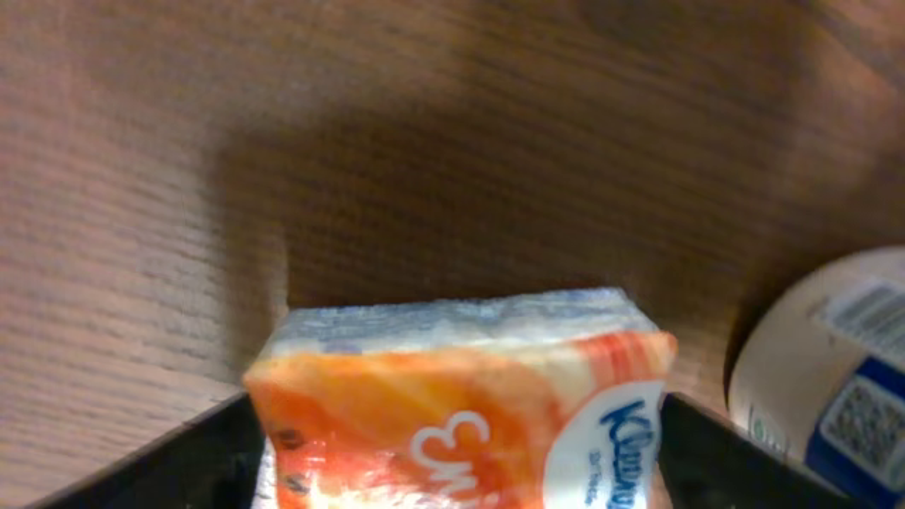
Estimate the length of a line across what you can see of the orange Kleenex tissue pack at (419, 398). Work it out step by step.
Physical span ≈ 6.5 cm
Edges: (252, 398), (658, 398)
Span in the image = 658 - 252 = 406 px
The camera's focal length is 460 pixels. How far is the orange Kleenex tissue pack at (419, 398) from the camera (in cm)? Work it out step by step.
Distance = focal length · physical span / span in the image = 460 · 6.5 / 406 = 7.4 cm
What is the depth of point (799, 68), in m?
0.093
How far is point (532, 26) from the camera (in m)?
0.085
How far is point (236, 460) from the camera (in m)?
0.082
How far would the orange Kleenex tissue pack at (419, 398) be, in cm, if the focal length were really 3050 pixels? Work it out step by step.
Distance = focal length · physical span / span in the image = 3050 · 6.5 / 406 = 48.8 cm
